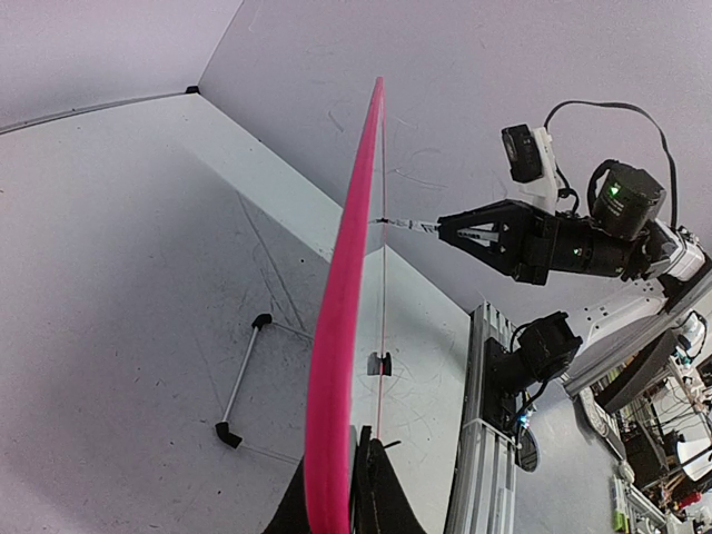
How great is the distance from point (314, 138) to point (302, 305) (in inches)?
14.55

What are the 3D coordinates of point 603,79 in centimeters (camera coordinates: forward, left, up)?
(48.5, -43.1, 30.3)

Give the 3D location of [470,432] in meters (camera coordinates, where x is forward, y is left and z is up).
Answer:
(0.463, -0.169, -0.235)

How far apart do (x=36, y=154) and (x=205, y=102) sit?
39.1 cm

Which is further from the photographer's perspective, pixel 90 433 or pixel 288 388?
pixel 288 388

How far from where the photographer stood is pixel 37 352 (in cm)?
22.6

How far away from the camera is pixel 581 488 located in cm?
51.5

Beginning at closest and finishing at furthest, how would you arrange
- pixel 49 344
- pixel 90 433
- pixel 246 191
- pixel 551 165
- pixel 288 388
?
1. pixel 90 433
2. pixel 49 344
3. pixel 551 165
4. pixel 288 388
5. pixel 246 191

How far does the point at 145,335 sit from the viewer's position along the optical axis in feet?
1.00

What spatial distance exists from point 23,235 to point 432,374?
0.53m

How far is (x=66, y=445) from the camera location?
0.653ft

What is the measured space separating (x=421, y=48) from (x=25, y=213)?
0.62 metres

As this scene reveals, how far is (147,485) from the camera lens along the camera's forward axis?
22.0 cm

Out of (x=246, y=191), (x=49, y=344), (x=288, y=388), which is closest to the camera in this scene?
(x=49, y=344)

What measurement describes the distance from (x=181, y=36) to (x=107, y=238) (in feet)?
1.45

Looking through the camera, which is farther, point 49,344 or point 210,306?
point 210,306

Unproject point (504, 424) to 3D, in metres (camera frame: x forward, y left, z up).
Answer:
(0.495, -0.235, -0.245)

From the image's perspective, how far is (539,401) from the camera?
0.63 m

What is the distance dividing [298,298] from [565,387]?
26.78 inches

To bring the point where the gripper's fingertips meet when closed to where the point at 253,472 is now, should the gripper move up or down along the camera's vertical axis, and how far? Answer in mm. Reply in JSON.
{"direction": "down", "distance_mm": 127}

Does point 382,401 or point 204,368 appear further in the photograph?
point 382,401

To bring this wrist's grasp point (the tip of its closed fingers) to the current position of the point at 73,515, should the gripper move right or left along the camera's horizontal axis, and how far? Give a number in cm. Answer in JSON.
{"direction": "left", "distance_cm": 18.6}

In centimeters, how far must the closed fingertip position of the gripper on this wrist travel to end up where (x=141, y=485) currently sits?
22.6

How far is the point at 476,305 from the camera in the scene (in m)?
0.73

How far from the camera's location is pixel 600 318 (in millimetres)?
473

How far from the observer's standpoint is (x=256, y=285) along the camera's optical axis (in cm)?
43.4

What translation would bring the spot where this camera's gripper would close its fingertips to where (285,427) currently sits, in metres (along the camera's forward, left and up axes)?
(0.235, 0.058, -0.105)
